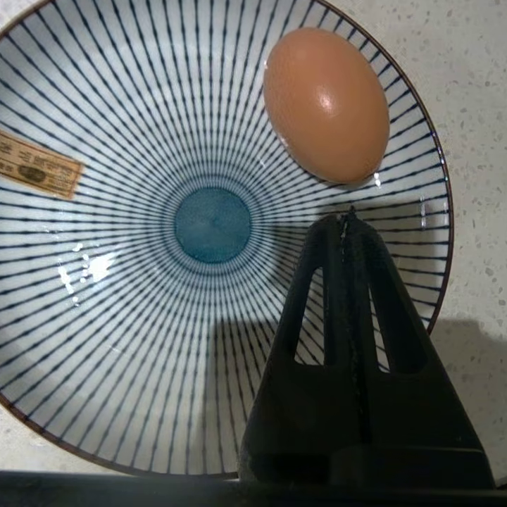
For my lab report, what is the width of the egg?
42 mm.

What's the depth of the striped plate in this frame?
165 mm.

The egg, length end to end?
60 mm.

I want to know how far the egg is from the camera.
160 mm.

